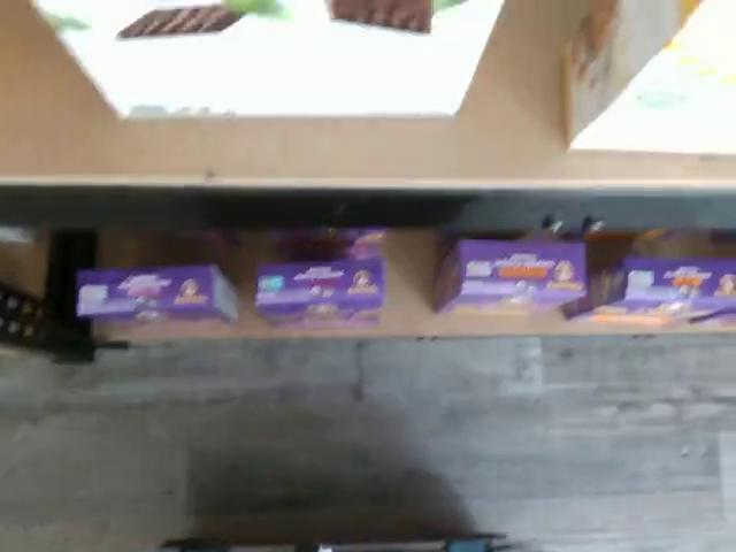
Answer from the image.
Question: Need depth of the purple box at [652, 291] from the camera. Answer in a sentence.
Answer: The depth is 0.751 metres.

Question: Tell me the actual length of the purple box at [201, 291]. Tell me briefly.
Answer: Roughly 0.190 metres.

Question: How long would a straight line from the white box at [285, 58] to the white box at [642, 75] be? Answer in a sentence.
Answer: My estimate is 0.121 metres.

